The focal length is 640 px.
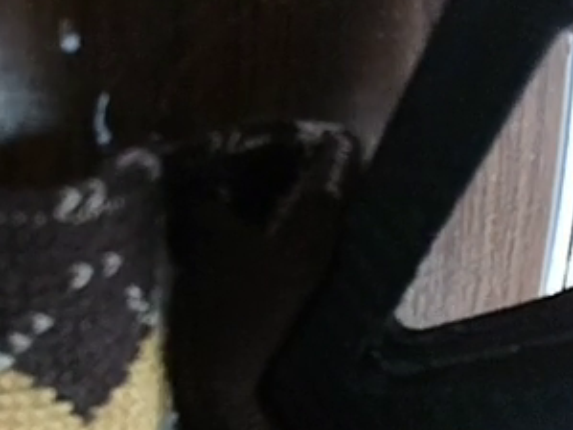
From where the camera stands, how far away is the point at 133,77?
0.212ft

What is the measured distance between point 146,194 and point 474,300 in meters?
0.099

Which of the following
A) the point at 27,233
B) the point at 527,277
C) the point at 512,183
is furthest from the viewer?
the point at 527,277

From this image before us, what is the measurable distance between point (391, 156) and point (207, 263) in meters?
0.023

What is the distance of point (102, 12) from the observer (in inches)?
2.36

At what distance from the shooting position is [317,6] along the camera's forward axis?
0.082 metres

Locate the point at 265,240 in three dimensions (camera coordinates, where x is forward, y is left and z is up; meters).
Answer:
(0.069, 0.002, -0.003)

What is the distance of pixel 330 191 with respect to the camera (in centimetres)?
7.1

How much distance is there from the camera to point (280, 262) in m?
0.071

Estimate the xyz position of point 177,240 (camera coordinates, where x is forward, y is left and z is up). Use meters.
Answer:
(0.067, 0.011, -0.003)

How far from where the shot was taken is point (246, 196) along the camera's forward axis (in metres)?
0.069

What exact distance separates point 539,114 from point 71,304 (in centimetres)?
12.6

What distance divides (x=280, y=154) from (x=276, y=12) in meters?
0.019

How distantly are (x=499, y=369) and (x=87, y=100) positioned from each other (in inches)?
2.01

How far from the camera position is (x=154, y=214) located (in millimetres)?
63

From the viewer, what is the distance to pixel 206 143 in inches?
2.84

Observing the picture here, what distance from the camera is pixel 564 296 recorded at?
0.258 feet

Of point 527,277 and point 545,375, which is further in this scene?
point 527,277

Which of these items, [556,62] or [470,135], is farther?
[556,62]

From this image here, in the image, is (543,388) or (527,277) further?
(527,277)

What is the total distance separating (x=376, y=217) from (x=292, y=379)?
0.073 feet

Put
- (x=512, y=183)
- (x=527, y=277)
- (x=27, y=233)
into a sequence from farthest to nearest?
(x=527, y=277), (x=512, y=183), (x=27, y=233)

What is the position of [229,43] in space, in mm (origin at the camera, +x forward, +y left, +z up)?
(73, 7, 20)
